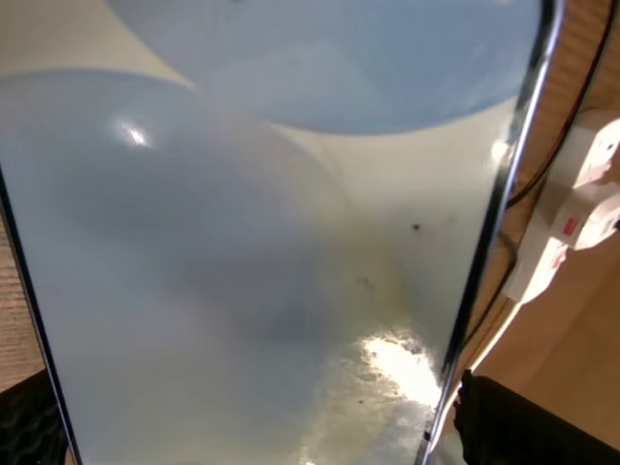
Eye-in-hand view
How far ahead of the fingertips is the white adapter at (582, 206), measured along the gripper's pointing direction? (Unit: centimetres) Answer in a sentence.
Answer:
The axial distance from the jaws to the white adapter at (582, 206) is 26.8 cm.
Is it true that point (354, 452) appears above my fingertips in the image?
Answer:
No.
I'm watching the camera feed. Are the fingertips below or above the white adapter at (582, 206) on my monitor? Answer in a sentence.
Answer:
In the frame, the fingertips are below the white adapter at (582, 206).
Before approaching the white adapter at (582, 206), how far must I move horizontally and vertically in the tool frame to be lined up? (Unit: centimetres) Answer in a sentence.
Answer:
To center the white adapter at (582, 206) on the tool axis, the gripper moves 26.3 cm to the right and 6.2 cm down.
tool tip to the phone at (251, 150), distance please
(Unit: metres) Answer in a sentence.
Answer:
Distance from the claw tips to the phone at (251, 150) is estimated at 0.054 m.
